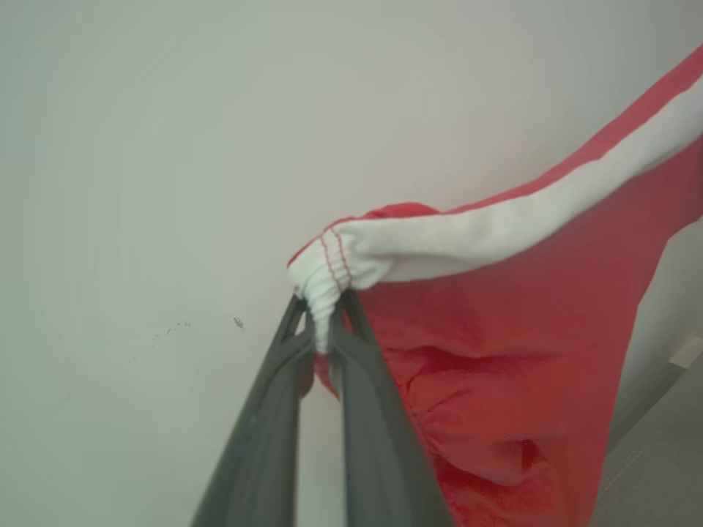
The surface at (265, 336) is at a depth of 26.7 centimetres.
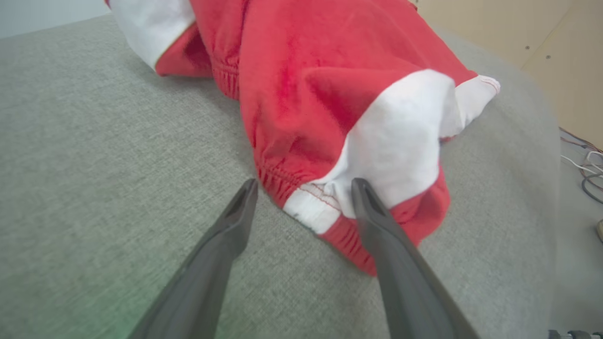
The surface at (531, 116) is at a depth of 25.3 centimetres.
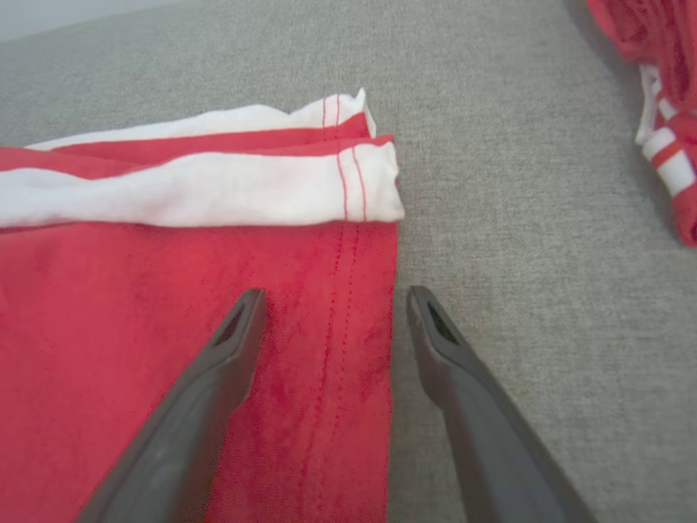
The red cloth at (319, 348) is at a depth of 10.6 centimetres.
